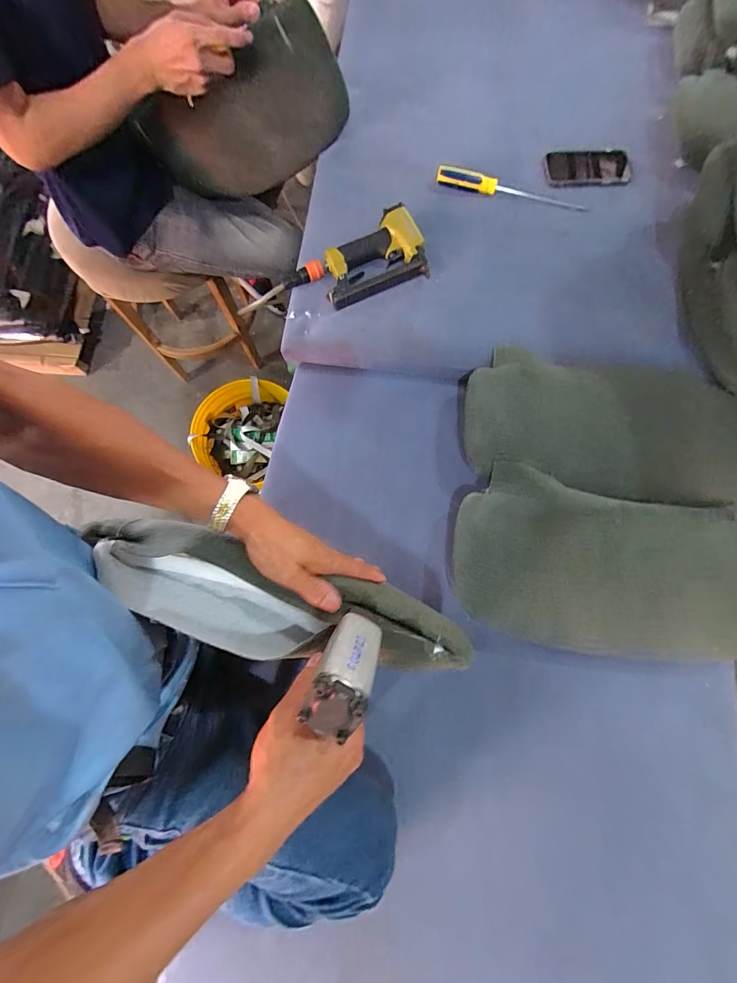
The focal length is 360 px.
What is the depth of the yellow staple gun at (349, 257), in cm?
63.3
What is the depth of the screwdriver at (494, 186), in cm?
66.4
